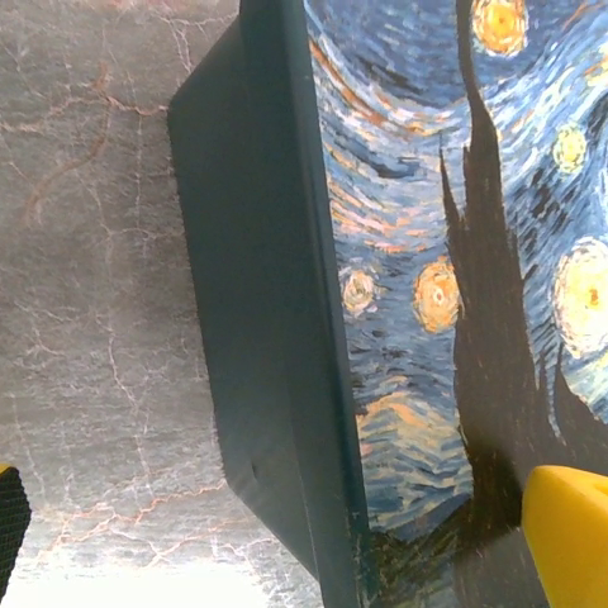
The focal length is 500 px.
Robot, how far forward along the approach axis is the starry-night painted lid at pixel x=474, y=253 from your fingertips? The starry-night painted lid at pixel x=474, y=253 is 0.3 inches ahead.
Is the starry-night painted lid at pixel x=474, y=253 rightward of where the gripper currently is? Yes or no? yes
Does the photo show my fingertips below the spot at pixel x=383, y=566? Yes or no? No.
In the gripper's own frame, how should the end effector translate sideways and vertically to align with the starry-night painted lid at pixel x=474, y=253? The in-plane displacement from the gripper axis to the starry-night painted lid at pixel x=474, y=253 amounts to 1.3 inches right and 1.7 inches up.
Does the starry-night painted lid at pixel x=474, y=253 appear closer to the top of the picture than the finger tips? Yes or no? Yes.
